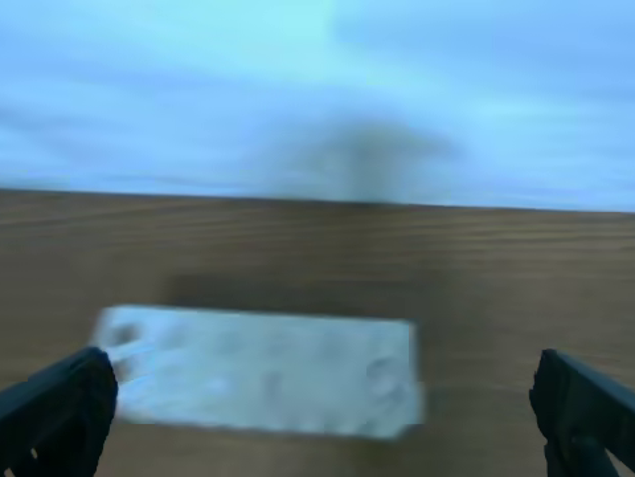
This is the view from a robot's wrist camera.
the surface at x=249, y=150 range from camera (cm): 35.3
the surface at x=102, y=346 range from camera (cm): 24.6
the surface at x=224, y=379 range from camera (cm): 23.7
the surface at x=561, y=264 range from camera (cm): 35.9
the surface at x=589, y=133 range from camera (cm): 30.8
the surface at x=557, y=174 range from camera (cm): 34.8
